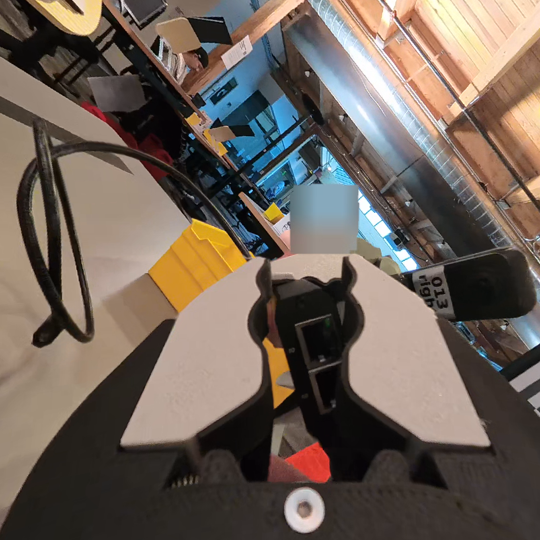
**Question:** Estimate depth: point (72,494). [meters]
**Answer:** ~0.057 m

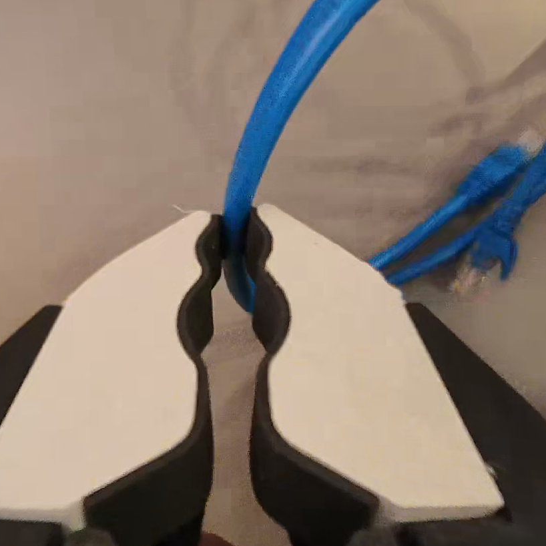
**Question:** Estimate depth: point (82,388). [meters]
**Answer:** ~0.077 m

